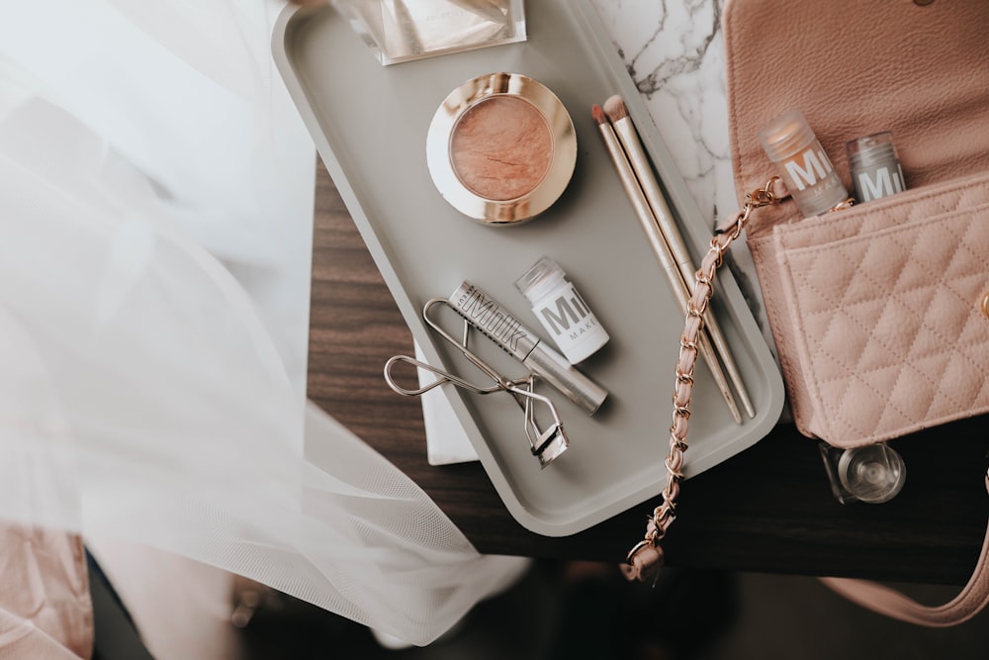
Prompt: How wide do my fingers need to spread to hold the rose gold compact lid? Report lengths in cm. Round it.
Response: 7 centimeters wide.

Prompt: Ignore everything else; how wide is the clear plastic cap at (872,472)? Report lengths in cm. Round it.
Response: Close to 3 centimeters.

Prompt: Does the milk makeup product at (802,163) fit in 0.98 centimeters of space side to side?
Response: no

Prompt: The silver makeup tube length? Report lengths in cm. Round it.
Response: About 8 centimeters, I think.

